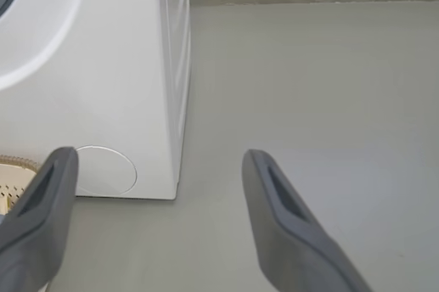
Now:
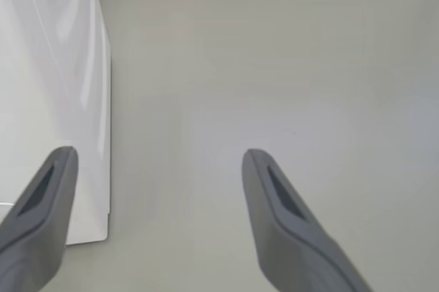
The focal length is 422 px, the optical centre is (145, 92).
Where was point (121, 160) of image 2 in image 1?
[191, 147]
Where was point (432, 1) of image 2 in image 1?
out of view
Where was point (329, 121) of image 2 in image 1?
[378, 145]
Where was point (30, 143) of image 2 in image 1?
[140, 100]
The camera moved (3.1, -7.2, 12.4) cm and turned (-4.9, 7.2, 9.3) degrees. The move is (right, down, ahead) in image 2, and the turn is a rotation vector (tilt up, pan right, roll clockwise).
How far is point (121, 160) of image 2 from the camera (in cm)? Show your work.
Same point in image 1: (191, 147)
Lens distortion: small
Corrected for the turn = (191, 147) rotated by (4.9, -7.2, -9.3) degrees = (143, 107)
Shift in y = 107 - 160 = -53 px
Pixels from centre = 107 - 92 = 15 px
Depth = (focal length * move down - pixels from centre * move ahead) / shift = (422 * (-7.2) - 15 * 12.4) / (-53) = (-3038.4 - 186) / (-53) = -3224.4 / (-53) = 60.8 cm
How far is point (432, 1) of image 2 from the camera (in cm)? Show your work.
Same point in image 1: out of view, so can't triangulate
Depth: about 79.1 cm
